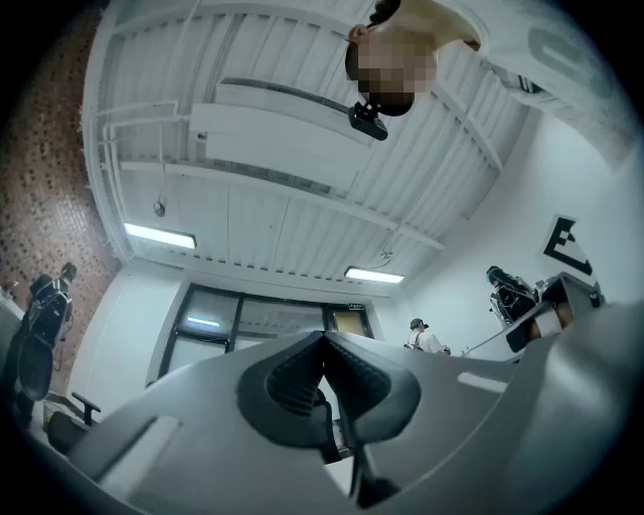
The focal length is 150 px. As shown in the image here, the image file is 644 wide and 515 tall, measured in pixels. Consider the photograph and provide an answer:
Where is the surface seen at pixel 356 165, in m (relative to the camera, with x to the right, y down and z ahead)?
(0.322, -0.858, 1.275)

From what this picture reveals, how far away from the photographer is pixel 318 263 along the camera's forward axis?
2.579 m

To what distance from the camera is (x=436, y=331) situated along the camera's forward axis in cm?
225.2

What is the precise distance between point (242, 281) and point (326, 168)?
209.7 cm

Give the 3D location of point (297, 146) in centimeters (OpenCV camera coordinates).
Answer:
(-20.9, -93.7, 110.6)

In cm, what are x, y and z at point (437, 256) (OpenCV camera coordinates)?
(227.2, -0.2, 258.5)

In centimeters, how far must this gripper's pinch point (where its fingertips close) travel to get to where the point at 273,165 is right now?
144.4

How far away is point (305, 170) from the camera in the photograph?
1258mm

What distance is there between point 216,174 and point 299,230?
1.210 metres

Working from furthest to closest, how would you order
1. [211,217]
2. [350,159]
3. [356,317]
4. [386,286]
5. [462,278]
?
1. [386,286]
2. [356,317]
3. [462,278]
4. [211,217]
5. [350,159]

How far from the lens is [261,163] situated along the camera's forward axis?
1.152 m

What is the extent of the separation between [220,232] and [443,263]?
3.802m

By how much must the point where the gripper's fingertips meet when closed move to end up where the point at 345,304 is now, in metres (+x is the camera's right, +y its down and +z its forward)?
(0.500, 0.973, 3.079)

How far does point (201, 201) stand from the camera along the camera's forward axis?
155.0 centimetres

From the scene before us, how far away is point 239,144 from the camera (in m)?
1.003

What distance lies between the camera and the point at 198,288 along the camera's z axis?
2197mm

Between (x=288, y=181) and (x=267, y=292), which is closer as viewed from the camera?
(x=288, y=181)

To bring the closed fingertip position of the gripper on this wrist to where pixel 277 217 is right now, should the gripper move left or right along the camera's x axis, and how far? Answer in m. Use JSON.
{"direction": "left", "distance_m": 0.589}

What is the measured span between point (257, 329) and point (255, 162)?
228.4 centimetres

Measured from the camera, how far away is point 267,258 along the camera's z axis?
2.351 m

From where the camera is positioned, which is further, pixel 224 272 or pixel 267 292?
pixel 267 292

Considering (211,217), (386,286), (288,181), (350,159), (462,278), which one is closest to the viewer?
(350,159)

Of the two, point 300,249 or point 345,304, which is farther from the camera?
point 345,304

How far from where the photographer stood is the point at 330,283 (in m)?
2.934

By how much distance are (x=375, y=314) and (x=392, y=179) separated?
97.50 inches

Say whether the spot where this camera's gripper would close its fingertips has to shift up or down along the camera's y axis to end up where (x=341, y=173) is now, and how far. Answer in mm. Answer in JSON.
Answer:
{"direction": "up", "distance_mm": 843}

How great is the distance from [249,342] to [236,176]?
2.210 m
